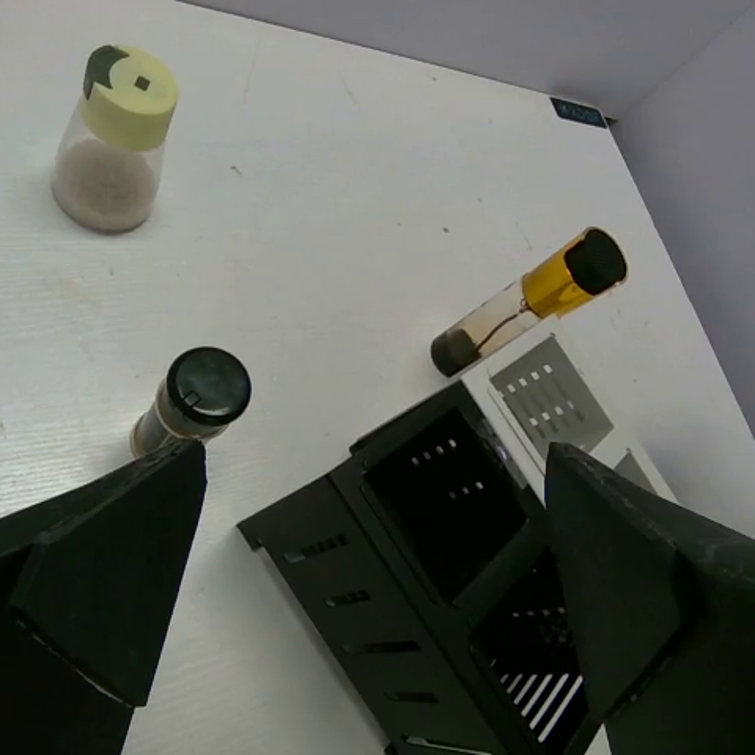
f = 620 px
Along the tool's pointing axis, how far past the tip is the black organizer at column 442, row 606 (cm)?
Answer:
Still 2.1 cm.
how far is the tan cap at column 131, row 93 away from the gripper tips
[cm]
Answer:
Approximately 28.7 cm.
Lateral offset direction of the black organizer relative to the TCP: left or right?
Answer:
For the black organizer, it's right.
